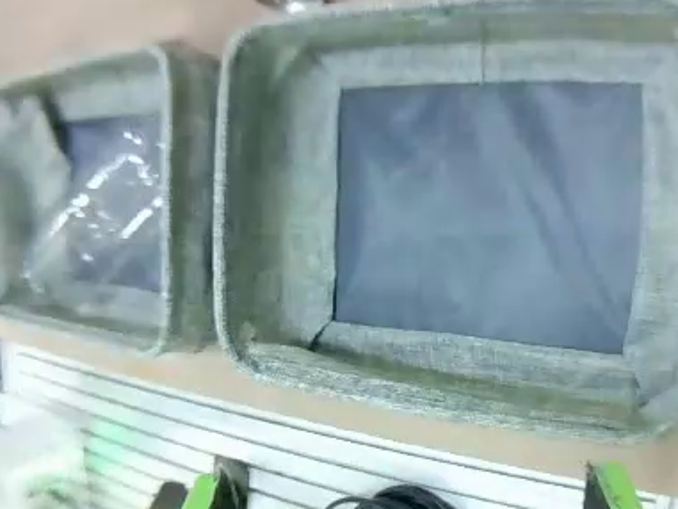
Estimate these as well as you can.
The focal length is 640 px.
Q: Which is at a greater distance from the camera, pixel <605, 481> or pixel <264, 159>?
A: Pixel <264, 159>
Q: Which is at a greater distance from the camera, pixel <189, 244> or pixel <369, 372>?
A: Pixel <189, 244>
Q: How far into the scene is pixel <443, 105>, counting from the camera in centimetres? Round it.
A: About 40 cm
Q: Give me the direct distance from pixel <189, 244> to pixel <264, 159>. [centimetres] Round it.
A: About 8 cm
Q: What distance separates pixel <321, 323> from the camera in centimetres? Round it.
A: About 45 cm
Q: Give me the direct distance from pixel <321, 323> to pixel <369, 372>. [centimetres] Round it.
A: About 8 cm
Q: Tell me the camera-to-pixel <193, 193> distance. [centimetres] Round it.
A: About 44 cm
